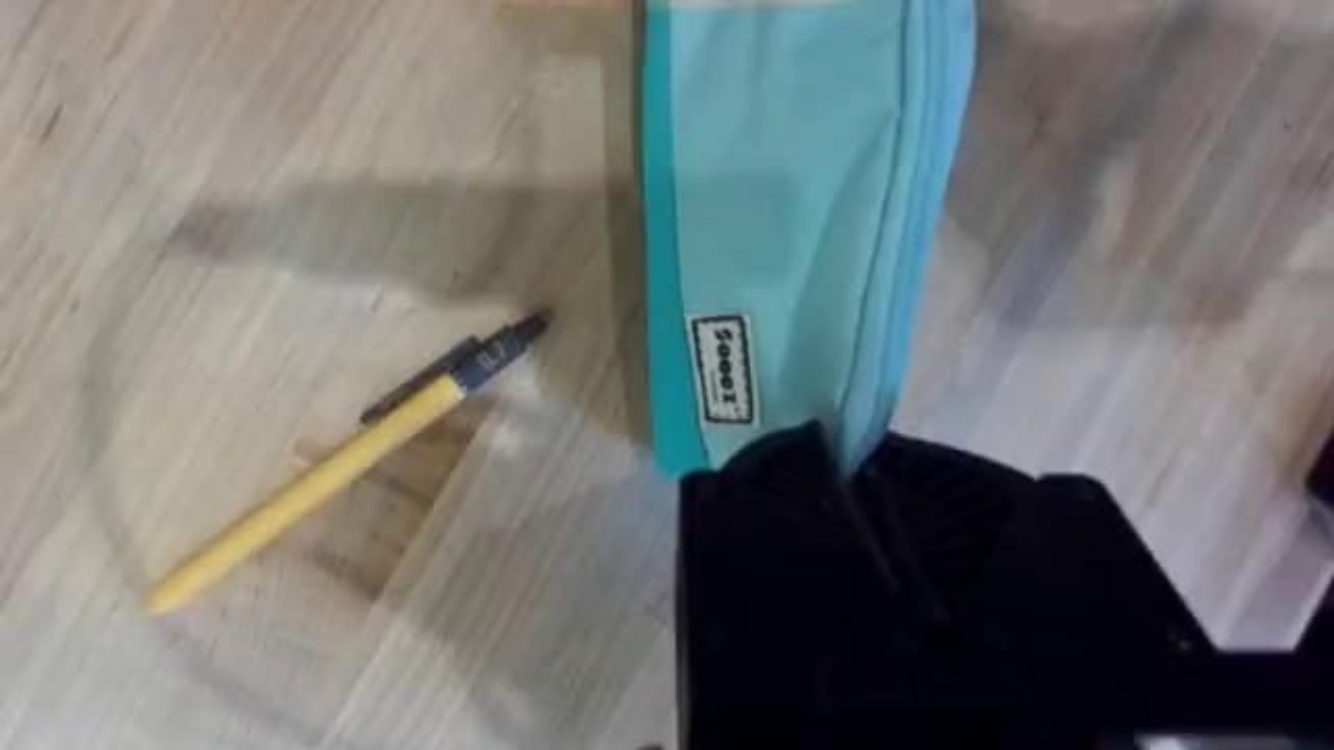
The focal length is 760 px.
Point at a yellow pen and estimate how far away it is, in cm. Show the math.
Pixel: (334, 478)
Edge pixels: (148, 599), (543, 312)
Size in the image = √((543 − 148)² + (599 − 312)²) = 488 px
Physical size ≈ 14.6 cm
Depth = focal length × physical size ÷ size in the image = 760 × 14.6 ÷ 488 = 22.7 cm
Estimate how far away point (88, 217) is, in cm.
21.9
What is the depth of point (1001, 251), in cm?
28.8
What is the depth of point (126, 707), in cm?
23.2
